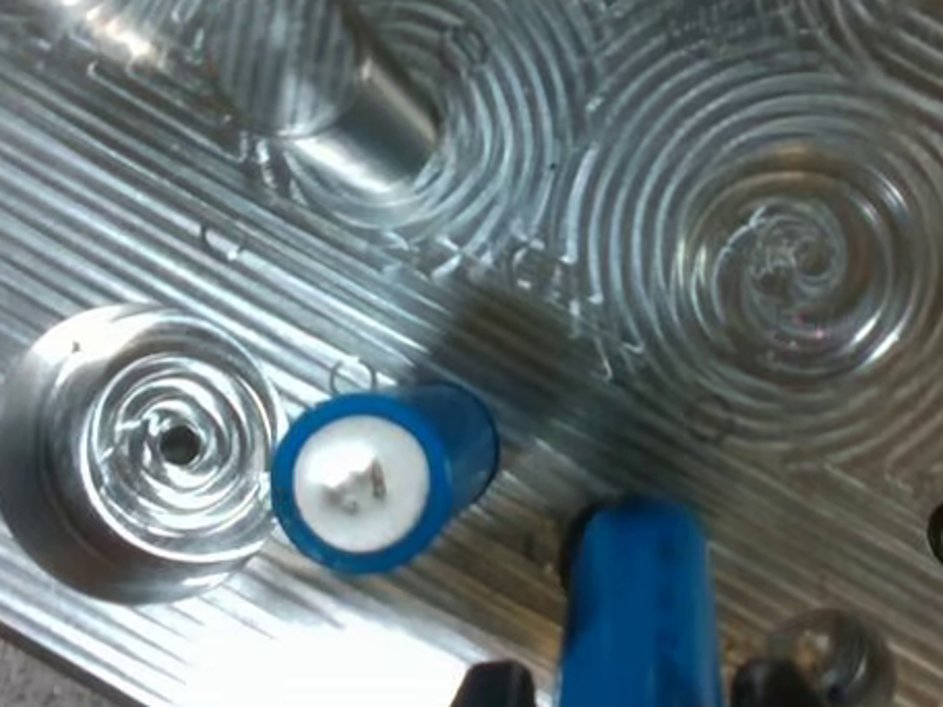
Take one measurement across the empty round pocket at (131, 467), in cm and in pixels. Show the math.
Physical size ~ 4.1 cm
Opposite edges: (131, 306), (131, 604)
Size in pixels = 604 - 306 = 298 px
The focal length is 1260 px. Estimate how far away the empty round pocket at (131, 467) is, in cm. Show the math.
Depth = focal length * physical size / size in pixels = 1260 * 4.1 / 298 = 17.3 cm
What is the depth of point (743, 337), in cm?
16.9
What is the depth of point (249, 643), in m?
0.173
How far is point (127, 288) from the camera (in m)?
0.171
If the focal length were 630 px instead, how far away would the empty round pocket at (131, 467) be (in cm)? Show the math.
Depth = focal length * physical size / size in pixels = 630 * 4.1 / 298 = 8.7 cm
